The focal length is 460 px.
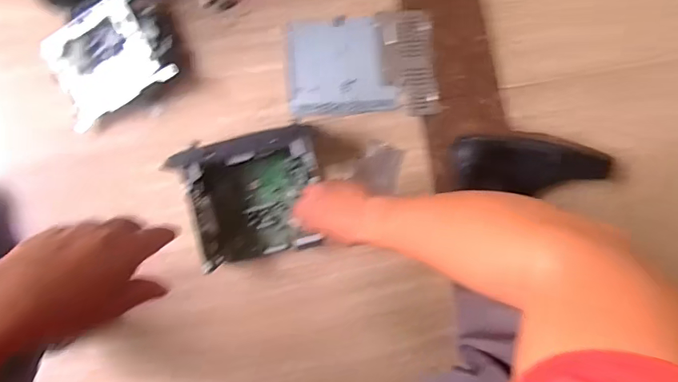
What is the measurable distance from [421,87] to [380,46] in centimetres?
9.6

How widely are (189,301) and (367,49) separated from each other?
1.598 feet

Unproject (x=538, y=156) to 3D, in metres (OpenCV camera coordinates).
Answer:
(0.307, -0.053, 0.713)

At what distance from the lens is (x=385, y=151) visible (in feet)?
2.468

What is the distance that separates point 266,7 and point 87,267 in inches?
22.15

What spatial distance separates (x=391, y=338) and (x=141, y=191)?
0.447 meters

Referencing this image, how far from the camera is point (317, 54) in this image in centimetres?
76.4

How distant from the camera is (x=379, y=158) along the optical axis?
2.460 feet

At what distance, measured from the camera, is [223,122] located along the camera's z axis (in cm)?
72.2

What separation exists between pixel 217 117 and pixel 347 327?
391mm

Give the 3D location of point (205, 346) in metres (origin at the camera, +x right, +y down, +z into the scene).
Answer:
(-0.197, 0.229, 0.680)

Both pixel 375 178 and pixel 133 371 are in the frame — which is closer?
pixel 133 371

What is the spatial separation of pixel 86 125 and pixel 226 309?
1.128 feet

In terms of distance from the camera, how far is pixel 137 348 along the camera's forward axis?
0.642 meters

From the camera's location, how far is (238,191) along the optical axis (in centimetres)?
69.0

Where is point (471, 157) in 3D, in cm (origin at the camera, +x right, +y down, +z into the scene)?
(20.2, -5.1, 70.5)

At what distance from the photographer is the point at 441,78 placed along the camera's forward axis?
0.777 metres

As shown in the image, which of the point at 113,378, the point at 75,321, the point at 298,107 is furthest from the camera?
the point at 298,107

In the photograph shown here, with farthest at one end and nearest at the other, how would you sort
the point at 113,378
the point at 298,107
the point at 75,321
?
the point at 298,107 > the point at 113,378 > the point at 75,321

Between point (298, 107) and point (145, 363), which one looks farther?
point (298, 107)

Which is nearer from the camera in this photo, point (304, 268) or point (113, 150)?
point (113, 150)

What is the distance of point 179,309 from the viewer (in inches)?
26.22

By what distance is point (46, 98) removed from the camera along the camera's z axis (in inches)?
36.82
